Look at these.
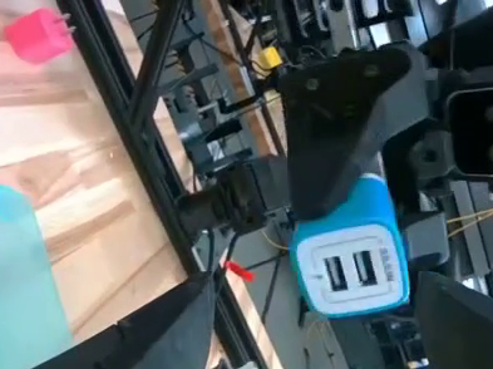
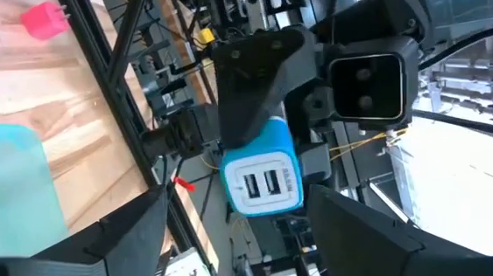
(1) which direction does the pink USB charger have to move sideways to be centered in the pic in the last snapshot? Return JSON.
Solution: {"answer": "right"}
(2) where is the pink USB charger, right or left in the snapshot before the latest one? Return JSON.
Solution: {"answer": "left"}
